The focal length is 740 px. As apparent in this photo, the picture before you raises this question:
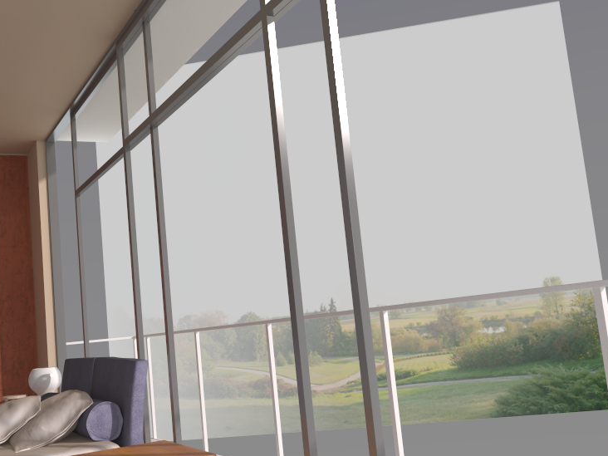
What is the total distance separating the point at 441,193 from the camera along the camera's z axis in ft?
77.2

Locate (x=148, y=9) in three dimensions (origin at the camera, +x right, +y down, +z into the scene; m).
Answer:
(-0.98, -1.38, 4.61)

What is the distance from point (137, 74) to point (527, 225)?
19.0m

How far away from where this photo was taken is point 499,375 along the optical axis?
74.2 ft

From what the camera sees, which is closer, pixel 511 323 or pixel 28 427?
pixel 28 427

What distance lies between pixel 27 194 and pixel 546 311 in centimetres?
1822

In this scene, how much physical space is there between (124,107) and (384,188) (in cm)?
1913

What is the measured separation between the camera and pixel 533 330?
74.2 ft

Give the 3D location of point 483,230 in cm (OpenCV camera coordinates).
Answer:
(562, 8, 2317)

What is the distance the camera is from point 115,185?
1005 inches

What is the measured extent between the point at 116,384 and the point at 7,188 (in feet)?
15.5

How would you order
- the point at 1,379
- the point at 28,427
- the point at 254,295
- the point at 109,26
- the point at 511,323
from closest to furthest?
the point at 28,427 < the point at 109,26 < the point at 1,379 < the point at 511,323 < the point at 254,295

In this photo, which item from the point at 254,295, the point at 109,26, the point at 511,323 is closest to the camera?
the point at 109,26

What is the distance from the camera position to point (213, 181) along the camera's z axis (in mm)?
24916

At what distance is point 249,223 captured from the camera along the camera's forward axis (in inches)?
966

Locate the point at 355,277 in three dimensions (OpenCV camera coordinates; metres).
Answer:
(0.19, 0.18, 2.72)

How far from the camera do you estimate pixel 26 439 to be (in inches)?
141

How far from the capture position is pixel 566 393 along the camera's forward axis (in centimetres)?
2224

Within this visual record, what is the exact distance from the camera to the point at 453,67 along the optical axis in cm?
2391

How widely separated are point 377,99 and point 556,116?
5630 mm

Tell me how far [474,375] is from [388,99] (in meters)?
9.20

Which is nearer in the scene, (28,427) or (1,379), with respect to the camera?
(28,427)
